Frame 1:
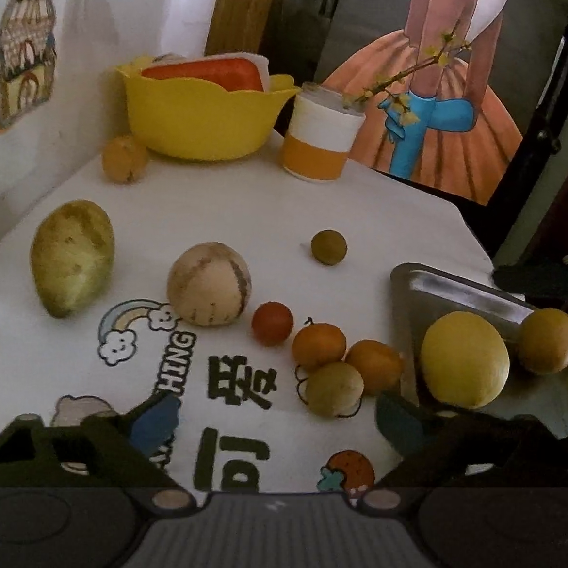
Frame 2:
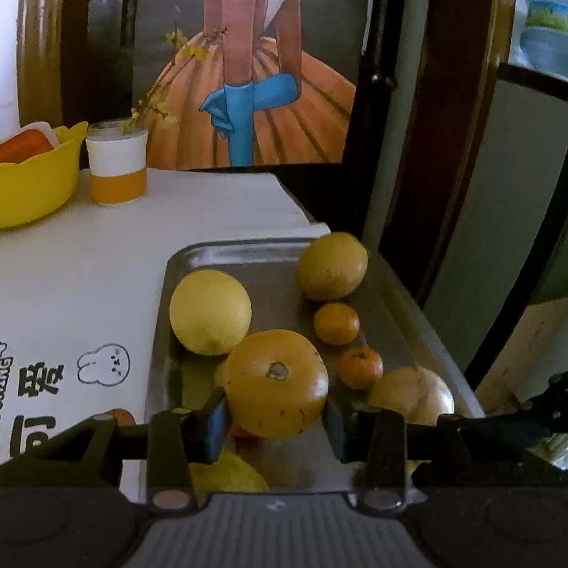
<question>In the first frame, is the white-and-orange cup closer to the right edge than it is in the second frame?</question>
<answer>yes</answer>
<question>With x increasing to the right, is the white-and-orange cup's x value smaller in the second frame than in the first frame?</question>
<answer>yes</answer>
